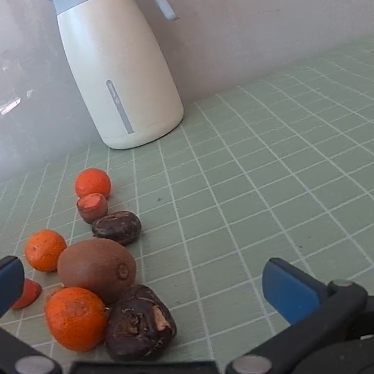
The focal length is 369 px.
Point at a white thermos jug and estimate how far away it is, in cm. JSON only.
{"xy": [121, 70], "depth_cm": 45.7}
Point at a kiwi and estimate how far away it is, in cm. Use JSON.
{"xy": [98, 270], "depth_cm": 23.7}
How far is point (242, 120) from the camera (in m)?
0.441
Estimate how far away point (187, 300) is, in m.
0.232
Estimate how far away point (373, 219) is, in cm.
21.8
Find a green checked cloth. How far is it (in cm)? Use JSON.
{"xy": [351, 159], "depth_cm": 28.4}
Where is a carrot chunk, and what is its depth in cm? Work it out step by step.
Location: (93, 208)
Edges: (79, 214), (107, 200)
Size in pixels = sqrt((107 - 79)**2 + (214 - 200)**2) = 31 px
True size ~ 3.1 cm
Distance from the camera = focal length * true size / size in pixels = 369 * 3.1 / 31 = 36.9 cm
